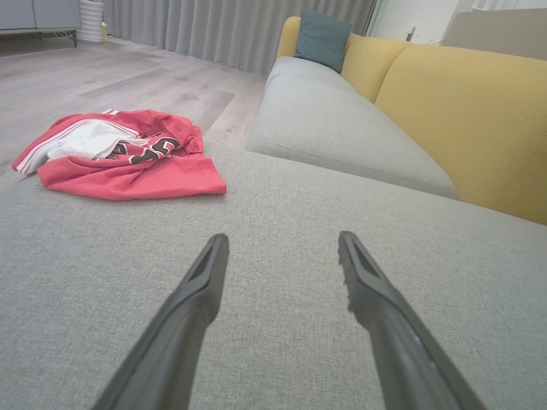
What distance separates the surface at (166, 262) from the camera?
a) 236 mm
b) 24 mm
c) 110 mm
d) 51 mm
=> a)
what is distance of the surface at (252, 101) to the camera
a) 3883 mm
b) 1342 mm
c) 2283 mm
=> c)
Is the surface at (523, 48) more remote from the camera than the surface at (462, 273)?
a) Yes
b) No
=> a)
